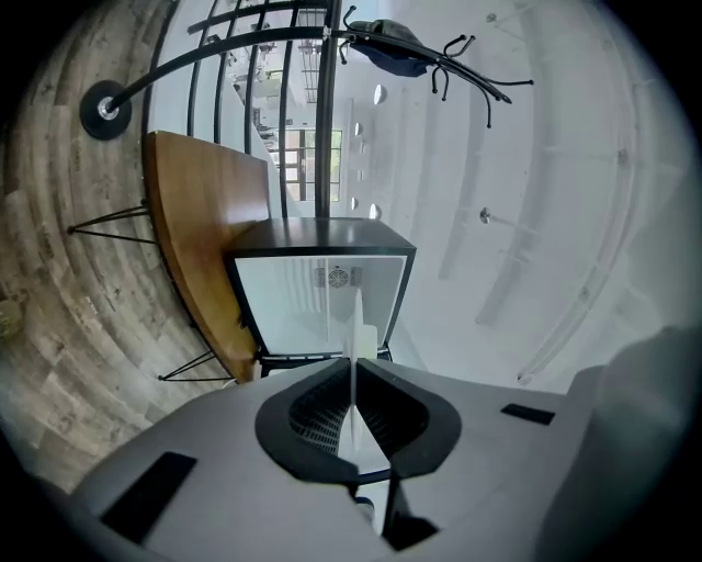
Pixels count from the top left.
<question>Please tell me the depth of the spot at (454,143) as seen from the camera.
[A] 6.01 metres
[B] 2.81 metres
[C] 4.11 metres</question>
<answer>[B]</answer>
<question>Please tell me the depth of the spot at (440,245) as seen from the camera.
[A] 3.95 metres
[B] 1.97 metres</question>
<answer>[A]</answer>
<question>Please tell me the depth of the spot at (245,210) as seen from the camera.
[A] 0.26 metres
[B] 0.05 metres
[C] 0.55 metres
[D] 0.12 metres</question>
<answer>[C]</answer>
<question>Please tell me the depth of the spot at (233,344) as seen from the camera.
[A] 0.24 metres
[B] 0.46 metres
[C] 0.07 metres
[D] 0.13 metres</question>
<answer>[B]</answer>
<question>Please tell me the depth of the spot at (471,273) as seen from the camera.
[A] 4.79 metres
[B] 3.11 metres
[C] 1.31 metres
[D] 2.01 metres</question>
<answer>[B]</answer>
